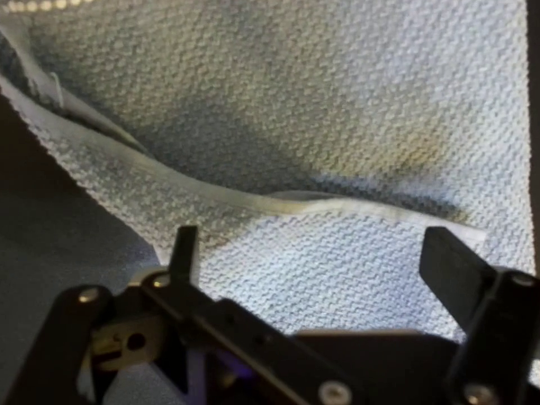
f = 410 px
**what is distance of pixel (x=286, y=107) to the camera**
about 178 mm

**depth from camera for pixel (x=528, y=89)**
about 216 mm

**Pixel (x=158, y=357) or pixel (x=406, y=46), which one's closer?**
pixel (x=158, y=357)

